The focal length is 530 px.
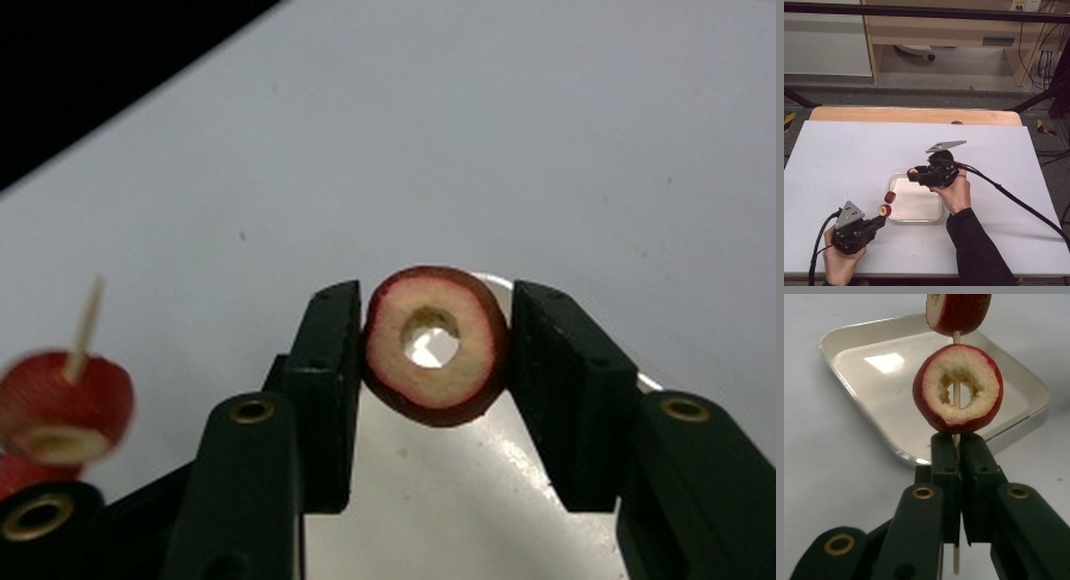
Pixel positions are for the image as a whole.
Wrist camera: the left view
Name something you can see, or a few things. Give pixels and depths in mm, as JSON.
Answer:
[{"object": "skewered slices", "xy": [62, 405], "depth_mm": 117}]

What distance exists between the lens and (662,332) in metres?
0.195

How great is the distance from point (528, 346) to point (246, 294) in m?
0.201

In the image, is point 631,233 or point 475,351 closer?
point 475,351

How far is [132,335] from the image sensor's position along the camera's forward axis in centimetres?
27.3

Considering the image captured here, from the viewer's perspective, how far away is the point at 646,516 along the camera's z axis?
0.210 ft

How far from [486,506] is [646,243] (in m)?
0.125

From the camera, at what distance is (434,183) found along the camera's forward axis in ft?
0.886

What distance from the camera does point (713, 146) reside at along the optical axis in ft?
0.767

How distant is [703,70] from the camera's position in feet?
0.851

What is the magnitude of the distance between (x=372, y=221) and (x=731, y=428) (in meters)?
0.218

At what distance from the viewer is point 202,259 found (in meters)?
0.289

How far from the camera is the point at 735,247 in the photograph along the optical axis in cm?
20.5

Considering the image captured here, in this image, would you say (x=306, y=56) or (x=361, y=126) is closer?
(x=361, y=126)

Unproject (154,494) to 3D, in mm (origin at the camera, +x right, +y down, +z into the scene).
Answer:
(-28, 25, 63)

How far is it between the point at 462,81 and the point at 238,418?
28.7cm

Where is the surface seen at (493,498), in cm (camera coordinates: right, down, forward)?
(3.6, 7.1, 17.8)
